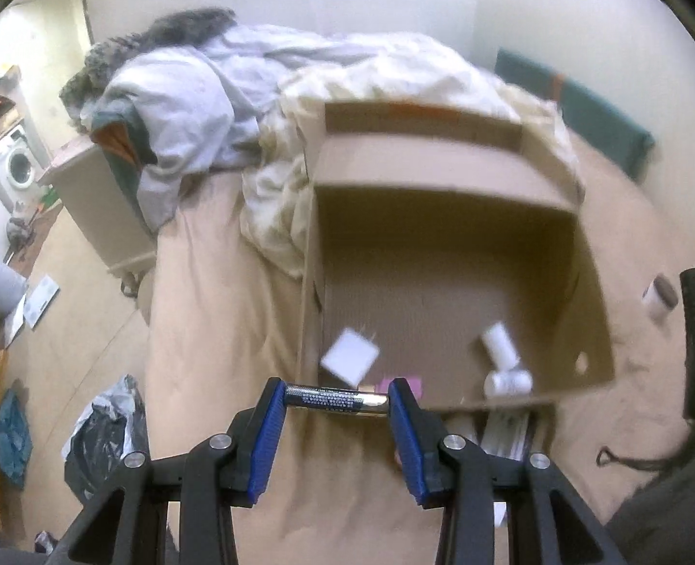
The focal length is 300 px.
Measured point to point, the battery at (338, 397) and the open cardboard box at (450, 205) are 22.2 cm apart.
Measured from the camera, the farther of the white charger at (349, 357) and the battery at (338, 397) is the white charger.
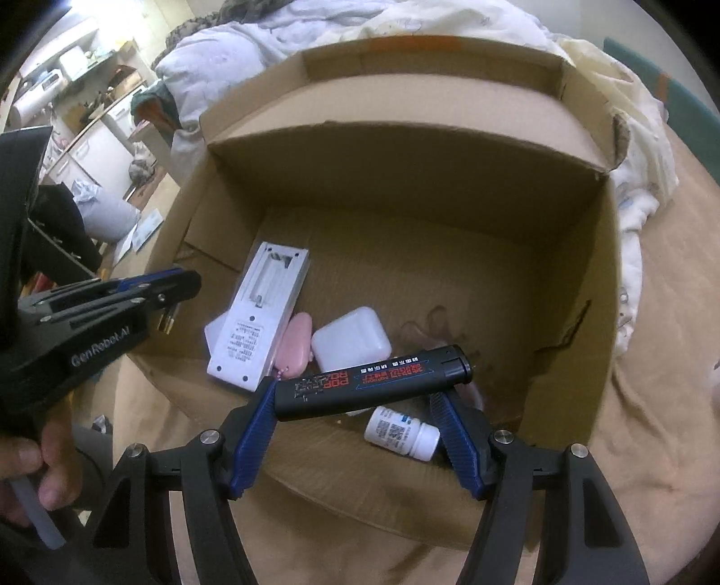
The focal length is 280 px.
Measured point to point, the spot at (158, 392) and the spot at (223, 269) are 15.7 cm apart.
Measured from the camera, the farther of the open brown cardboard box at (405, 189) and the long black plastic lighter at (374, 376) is the open brown cardboard box.
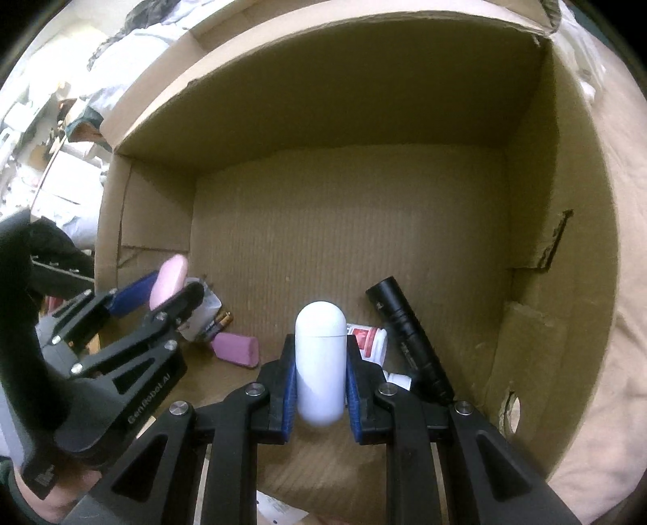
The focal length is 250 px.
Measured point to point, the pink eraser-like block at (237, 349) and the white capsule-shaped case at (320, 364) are 11.6 cm apart.
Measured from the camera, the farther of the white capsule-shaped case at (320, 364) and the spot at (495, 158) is the spot at (495, 158).
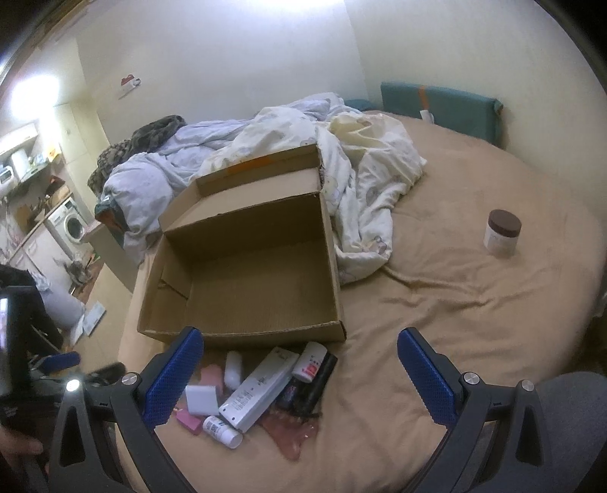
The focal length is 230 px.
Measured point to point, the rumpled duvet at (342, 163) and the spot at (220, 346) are 41.5 cm apart.
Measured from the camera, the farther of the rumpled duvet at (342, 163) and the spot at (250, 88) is the spot at (250, 88).
